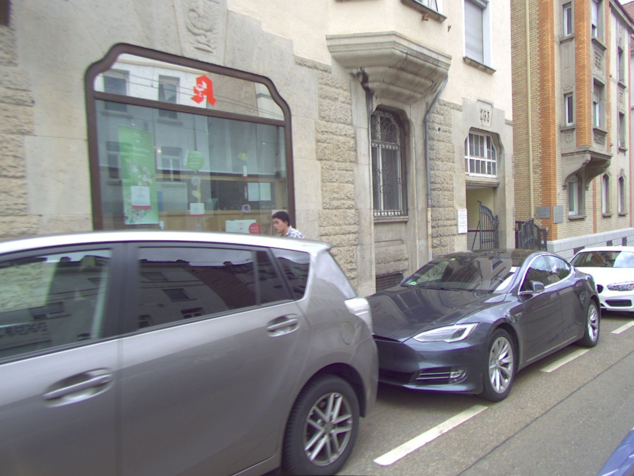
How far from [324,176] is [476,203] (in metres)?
7.30

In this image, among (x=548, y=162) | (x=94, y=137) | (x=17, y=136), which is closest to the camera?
(x=17, y=136)

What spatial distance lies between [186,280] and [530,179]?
14526 millimetres

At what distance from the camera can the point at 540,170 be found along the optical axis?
14.1 m

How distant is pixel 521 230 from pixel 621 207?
10.6m

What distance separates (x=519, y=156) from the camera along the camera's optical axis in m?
14.6

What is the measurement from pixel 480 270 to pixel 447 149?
14.6ft

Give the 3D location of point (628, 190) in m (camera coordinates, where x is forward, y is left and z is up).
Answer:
(20.04, -16.34, 2.36)

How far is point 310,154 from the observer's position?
6893mm

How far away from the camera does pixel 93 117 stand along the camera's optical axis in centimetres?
524

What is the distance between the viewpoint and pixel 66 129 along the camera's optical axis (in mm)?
4635

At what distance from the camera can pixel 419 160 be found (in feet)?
29.0

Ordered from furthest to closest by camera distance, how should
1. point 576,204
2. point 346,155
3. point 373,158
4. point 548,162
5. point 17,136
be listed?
point 576,204 → point 548,162 → point 373,158 → point 346,155 → point 17,136

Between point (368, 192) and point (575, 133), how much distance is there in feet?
35.7

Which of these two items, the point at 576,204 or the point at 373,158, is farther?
the point at 576,204

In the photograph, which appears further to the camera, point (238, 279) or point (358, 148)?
point (358, 148)

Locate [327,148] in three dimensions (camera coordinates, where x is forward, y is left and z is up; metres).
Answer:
(7.09, -0.19, 1.55)

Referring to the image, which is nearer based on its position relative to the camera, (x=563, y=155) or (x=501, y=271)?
(x=501, y=271)

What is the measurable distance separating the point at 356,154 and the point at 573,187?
1326cm

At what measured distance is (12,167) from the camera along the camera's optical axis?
14.3 feet

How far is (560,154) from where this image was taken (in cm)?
1414

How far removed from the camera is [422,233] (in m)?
8.93

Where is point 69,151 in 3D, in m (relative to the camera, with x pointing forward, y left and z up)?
(4.67, 2.88, 0.97)
